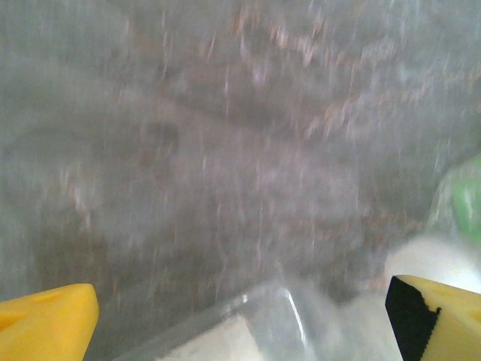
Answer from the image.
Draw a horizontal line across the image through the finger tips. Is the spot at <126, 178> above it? Yes.
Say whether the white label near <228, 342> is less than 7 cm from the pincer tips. Yes.
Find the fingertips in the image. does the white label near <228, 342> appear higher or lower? Lower.
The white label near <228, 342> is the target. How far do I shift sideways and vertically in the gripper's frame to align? Left 0.5 cm; down 4.8 cm.
